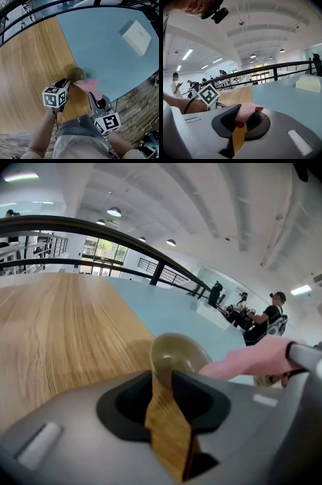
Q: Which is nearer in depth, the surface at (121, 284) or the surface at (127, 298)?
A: The surface at (127, 298)
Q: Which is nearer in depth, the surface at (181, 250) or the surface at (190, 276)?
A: The surface at (190, 276)
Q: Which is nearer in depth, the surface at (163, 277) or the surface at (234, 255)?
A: The surface at (234, 255)
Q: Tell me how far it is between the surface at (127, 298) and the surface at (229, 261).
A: About 576 cm
